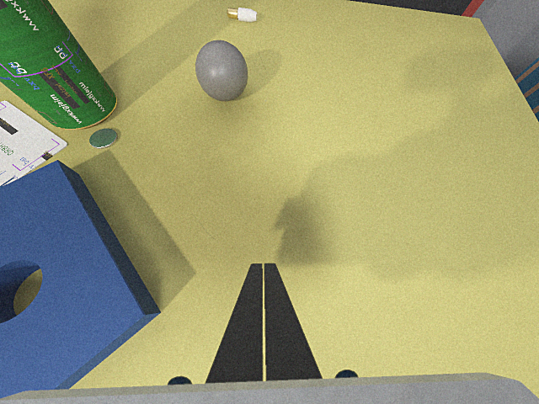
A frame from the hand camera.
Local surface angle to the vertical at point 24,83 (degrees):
0 degrees
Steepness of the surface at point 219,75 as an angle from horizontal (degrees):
63 degrees
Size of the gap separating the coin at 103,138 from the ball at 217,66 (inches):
3.1 inches
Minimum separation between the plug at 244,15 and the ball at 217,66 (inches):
4.4 inches
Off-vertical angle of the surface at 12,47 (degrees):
0 degrees
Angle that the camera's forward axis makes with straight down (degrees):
26 degrees
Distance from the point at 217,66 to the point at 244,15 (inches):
5.9 inches
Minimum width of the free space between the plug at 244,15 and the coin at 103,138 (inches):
7.8 inches
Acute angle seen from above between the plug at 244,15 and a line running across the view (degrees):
9 degrees
